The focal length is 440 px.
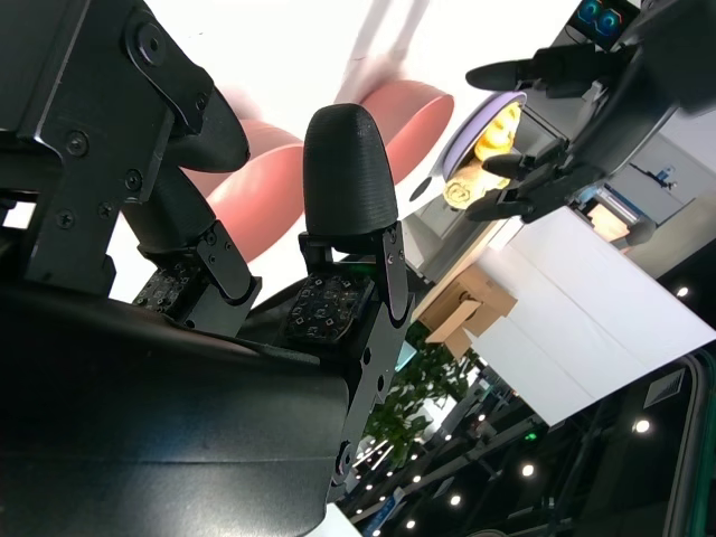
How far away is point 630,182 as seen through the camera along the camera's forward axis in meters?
3.558

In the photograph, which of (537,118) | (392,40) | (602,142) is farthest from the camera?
(537,118)

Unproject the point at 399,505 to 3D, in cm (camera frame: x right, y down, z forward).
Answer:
(43.5, 260.4, 489.0)

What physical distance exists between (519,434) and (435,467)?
1.010m

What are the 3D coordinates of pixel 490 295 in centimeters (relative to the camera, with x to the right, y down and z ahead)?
(67.4, 12.6, 229.8)

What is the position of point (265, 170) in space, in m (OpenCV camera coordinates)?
(-0.067, -0.071, 0.311)

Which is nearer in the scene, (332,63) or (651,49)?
(651,49)

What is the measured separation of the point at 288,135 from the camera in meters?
0.276

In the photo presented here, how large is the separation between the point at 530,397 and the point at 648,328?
0.765 m

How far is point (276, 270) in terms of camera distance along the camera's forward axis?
0.553 m

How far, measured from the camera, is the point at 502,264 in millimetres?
2310

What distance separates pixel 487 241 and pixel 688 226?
248.1 centimetres

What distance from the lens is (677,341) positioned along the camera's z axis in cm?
196.5

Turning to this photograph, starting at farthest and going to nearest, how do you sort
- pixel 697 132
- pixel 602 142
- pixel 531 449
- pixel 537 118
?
pixel 531 449 → pixel 697 132 → pixel 537 118 → pixel 602 142

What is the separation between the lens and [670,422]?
11.151 feet

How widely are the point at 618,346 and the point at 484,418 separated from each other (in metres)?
2.868

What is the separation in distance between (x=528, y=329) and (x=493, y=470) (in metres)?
3.038

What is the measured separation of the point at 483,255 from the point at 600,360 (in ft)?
2.561

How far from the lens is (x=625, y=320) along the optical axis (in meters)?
2.061

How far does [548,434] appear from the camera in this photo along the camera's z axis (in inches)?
174.09

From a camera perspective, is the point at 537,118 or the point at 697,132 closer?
the point at 537,118

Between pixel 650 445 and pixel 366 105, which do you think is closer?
pixel 366 105

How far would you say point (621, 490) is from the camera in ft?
10.763
